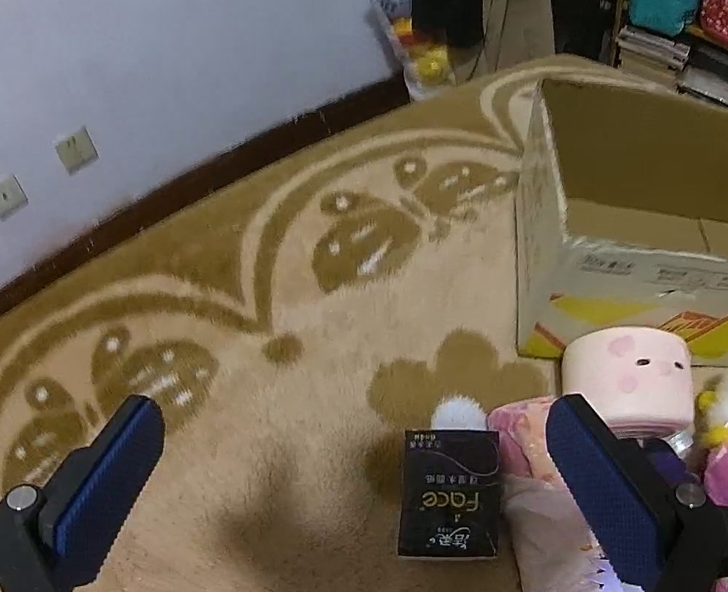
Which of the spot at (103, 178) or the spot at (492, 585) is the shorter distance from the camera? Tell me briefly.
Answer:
That's the spot at (492, 585).
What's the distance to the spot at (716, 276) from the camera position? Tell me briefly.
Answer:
The camera is 170 millimeters from the spot at (716, 276).
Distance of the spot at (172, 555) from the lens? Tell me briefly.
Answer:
202 millimeters from the camera.
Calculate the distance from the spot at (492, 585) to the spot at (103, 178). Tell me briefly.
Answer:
Looks like 1130 millimeters.
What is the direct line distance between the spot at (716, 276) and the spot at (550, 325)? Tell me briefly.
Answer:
~96 millimeters
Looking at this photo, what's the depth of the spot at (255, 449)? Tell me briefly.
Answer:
About 238 millimeters.
